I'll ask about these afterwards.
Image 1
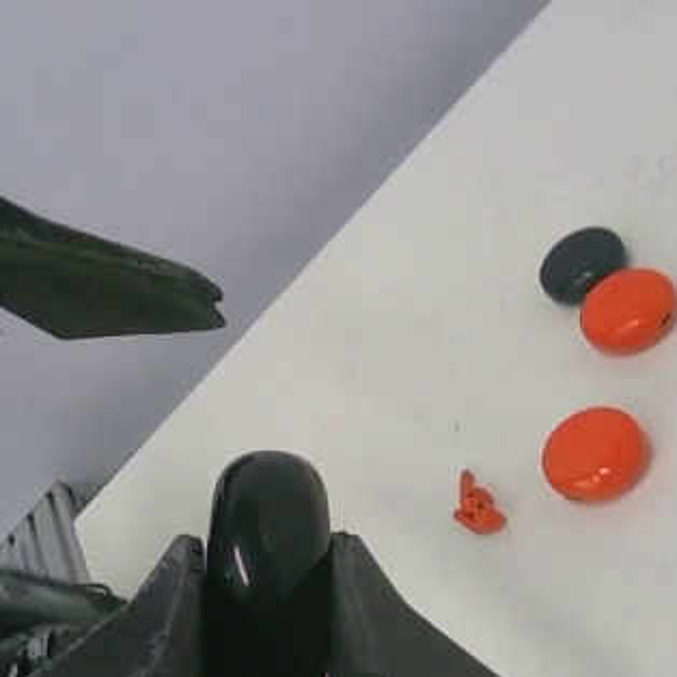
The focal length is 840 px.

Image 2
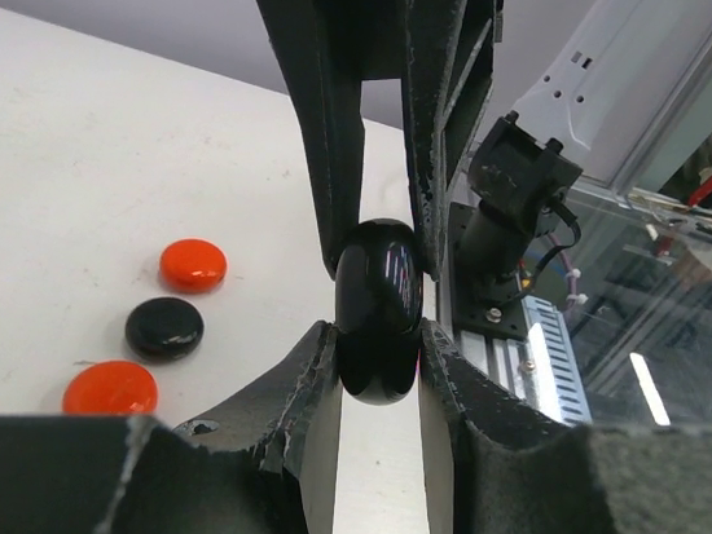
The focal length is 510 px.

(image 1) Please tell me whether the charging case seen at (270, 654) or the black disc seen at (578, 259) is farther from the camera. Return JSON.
{"result": "black disc"}
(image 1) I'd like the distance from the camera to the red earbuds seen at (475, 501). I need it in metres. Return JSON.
{"result_m": 0.436}
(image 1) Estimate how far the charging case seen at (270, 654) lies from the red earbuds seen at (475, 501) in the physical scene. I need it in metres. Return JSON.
{"result_m": 0.325}
